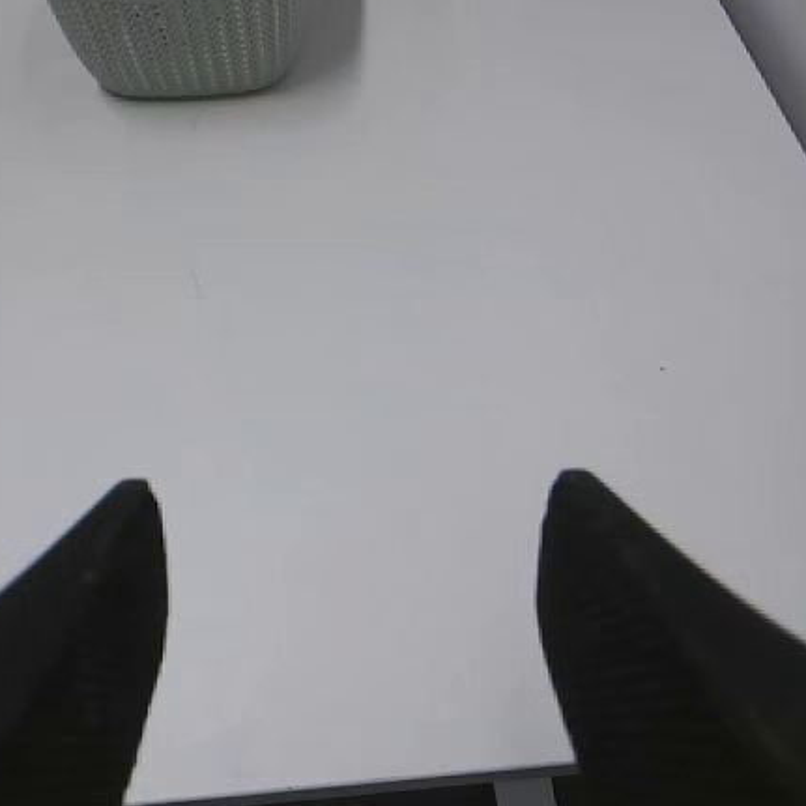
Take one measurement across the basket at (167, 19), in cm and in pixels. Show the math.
True span ≈ 13.0 cm
Opposite edges: (57, 19), (300, 19)
Span in pixels = 300 − 57 = 243 px
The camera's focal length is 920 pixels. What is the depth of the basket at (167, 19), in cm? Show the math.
Depth = focal length × true span ÷ span in pixels = 920 × 13.0 ÷ 243 = 49.2 cm
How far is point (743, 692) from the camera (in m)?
0.072
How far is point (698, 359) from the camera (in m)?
0.406
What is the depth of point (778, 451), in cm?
37.7
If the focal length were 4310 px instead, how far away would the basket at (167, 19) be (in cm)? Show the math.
Depth = focal length × true span ÷ span in pixels = 4310 × 13.0 ÷ 243 = 230.6 cm
